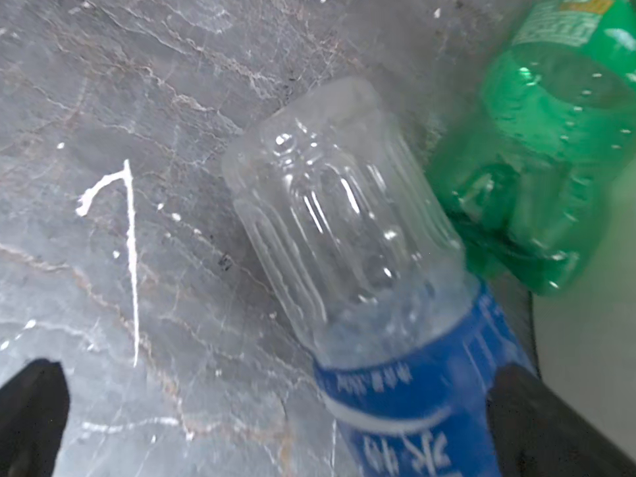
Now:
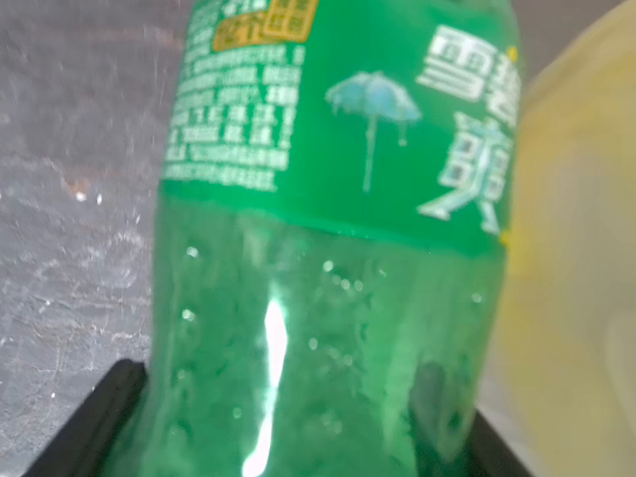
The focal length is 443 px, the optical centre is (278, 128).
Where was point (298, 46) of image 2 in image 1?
moved
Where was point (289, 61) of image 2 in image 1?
moved
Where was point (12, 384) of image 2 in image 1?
[0, 103]
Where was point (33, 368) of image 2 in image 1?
[39, 93]
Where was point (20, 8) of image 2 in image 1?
out of view
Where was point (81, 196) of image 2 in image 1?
out of view
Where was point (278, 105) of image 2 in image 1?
moved
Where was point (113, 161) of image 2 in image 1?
out of view
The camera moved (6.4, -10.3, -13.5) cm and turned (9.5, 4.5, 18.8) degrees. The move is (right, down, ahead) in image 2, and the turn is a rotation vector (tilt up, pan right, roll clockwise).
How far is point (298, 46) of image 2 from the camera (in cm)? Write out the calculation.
Same point in image 1: it moved, so can't triangulate
Depth ≈ 5.7 cm
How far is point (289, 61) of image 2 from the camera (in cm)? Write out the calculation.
Same point in image 1: it moved, so can't triangulate
Depth ≈ 5.7 cm
